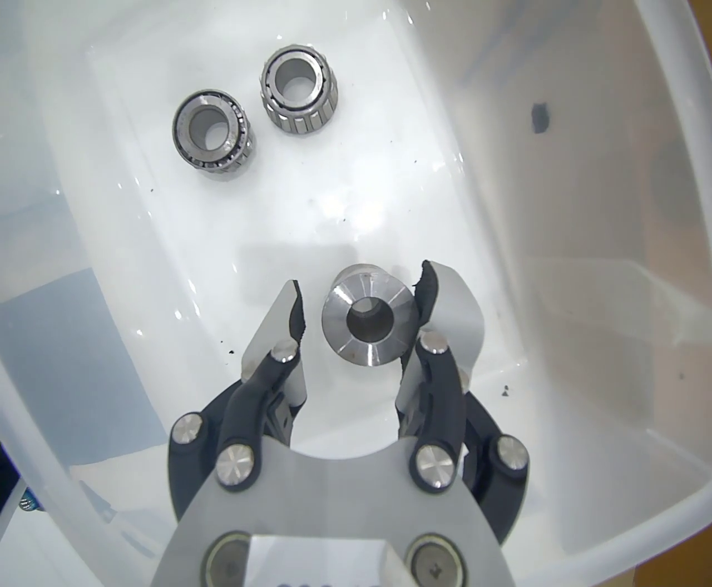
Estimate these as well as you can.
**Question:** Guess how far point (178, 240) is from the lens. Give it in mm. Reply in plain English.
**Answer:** Measured from the camera, point (178, 240) is 148 millimeters away.

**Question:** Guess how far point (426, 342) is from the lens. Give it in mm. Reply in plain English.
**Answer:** Measured from the camera, point (426, 342) is 84 millimeters away.

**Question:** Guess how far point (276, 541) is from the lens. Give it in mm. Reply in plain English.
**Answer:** Measured from the camera, point (276, 541) is 44 millimeters away.

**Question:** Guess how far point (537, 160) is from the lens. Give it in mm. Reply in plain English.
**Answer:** Measured from the camera, point (537, 160) is 96 millimeters away.

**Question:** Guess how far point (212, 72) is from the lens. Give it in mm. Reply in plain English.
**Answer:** Measured from the camera, point (212, 72) is 135 millimeters away.

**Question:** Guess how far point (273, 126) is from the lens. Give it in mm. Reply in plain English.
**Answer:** Measured from the camera, point (273, 126) is 139 millimeters away.

